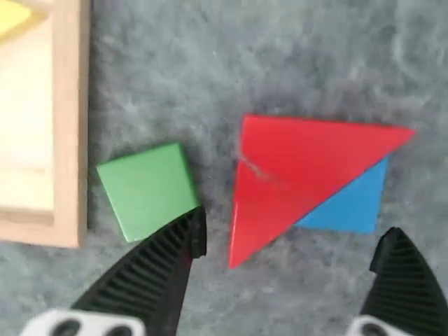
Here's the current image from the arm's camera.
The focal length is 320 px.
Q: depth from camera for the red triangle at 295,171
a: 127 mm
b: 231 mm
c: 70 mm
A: a
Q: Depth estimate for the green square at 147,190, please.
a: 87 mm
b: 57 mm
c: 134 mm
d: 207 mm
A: c
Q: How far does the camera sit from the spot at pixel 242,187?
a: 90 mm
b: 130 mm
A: b
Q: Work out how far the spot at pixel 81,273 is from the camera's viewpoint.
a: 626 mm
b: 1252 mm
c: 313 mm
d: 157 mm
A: d
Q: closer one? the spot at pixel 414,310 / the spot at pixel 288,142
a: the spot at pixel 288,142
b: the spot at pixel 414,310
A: b
